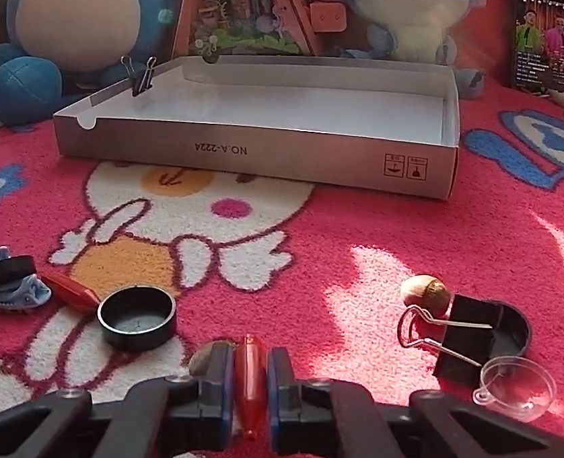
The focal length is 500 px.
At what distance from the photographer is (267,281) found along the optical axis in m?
0.237

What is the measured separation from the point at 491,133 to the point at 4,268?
368 millimetres

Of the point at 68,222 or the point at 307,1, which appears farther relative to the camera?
the point at 307,1

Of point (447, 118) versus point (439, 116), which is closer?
point (447, 118)

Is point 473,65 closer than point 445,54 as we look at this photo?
No

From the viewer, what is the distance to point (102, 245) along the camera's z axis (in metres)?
0.262

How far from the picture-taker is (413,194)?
0.985 ft

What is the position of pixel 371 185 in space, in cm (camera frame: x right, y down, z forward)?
(5.5, -2.7, 30.7)

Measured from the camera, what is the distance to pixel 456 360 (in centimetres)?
17.7

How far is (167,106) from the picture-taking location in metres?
0.462

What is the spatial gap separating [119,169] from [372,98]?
24.9 centimetres

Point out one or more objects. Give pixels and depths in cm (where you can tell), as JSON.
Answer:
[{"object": "slim red stick", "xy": [250, 378]}, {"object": "black binder clip", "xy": [462, 339], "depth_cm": 17.7}, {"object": "black cap", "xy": [136, 315], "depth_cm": 21.0}, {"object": "nut", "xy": [423, 292], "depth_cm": 20.5}, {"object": "blue clip", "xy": [22, 292], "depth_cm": 20.8}]

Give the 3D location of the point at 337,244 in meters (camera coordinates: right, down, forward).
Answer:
(0.029, 0.008, 0.262)

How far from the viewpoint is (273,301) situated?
22.4 cm

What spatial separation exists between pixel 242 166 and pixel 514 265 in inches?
7.13

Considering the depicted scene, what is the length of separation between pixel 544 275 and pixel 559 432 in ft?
0.328

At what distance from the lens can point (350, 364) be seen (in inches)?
7.55

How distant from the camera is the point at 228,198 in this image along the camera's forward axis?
30.5 centimetres
